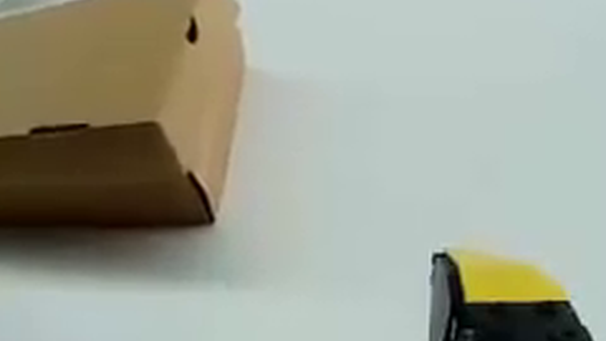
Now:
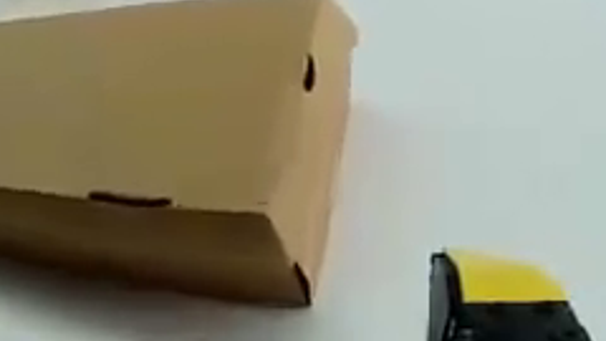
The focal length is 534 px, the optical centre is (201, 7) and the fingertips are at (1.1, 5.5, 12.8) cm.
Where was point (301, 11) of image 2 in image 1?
out of view
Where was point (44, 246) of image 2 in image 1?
out of view
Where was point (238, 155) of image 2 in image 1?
[137, 87]
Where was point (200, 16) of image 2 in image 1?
[111, 2]
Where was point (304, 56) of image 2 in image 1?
[187, 17]
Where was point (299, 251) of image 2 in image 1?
[191, 161]
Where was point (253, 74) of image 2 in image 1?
[148, 35]
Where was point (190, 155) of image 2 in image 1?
[102, 93]
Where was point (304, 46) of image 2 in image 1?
[187, 10]
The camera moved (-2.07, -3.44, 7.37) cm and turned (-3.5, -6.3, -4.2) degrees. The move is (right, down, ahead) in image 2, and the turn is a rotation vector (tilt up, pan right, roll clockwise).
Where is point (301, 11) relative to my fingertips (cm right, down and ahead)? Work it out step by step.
In image 1: out of view, so can't triangulate
Estimated depth ≈ 27.8 cm
Right of the camera = (x − centre x) × depth ÷ focal length = (301 − 201) × 27.8 ÷ 534 = 5.2 cm
Down from the camera = (y − centre y) × depth ÷ focal length = (11 − 7) × 27.8 ÷ 534 = 0.2 cm
From the fingertips = (right, down, depth) − fingertips = (5.2, 0.2, 27.8) − (1.1, 5.5, 12.8) = (4.1, -5.3, 15.0) cm
Between the fingers? no
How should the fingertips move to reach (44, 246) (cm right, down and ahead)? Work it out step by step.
In image 1: out of view, so can't triangulate
Estimated depth ≈ 27.1 cm
Right of the camera ≈ -8.9 cm
Down from the camera ≈ 13.5 cm
From the fingertips = (right, down, depth) − fingertips = (-8.9, 13.5, 27.1) − (1.1, 5.5, 12.8) = (-10.0, 8.0, 14.3) cm
Between the fingers? no
